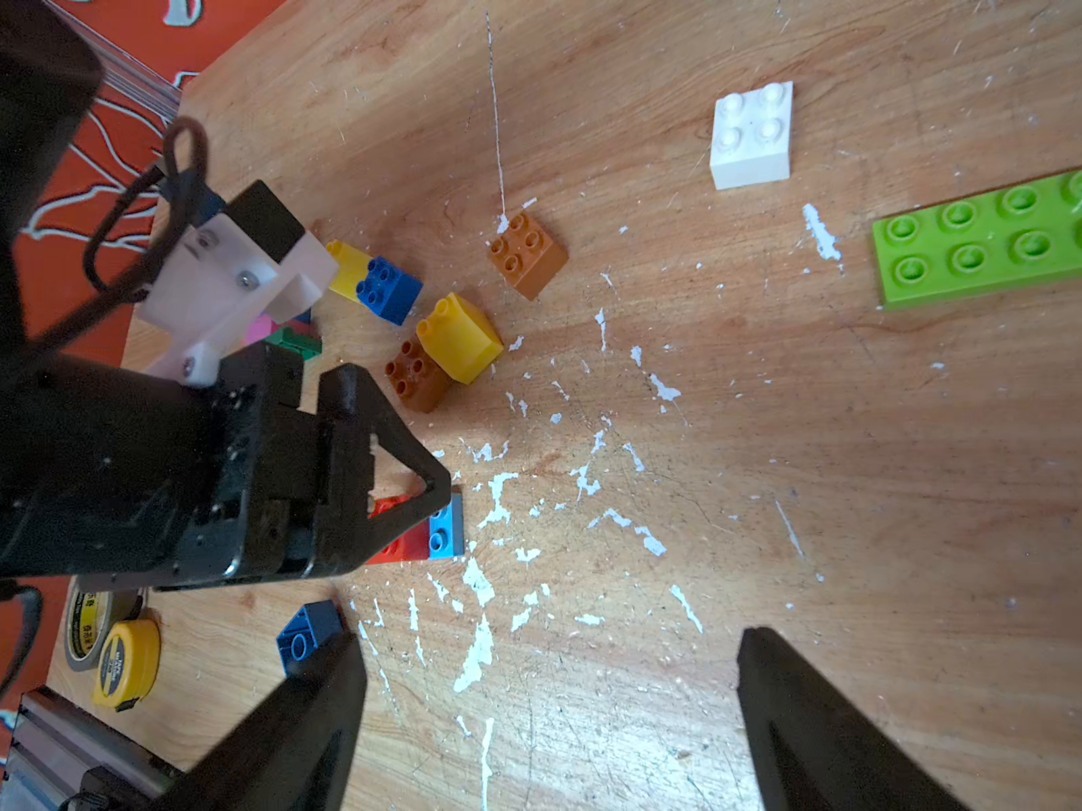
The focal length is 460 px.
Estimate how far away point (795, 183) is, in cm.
20.4
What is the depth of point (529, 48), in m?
0.31
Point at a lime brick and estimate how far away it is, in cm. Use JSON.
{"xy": [1047, 229], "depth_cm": 15.1}
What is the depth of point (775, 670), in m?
0.08
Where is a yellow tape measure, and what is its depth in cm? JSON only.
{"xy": [132, 646], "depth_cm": 36.6}
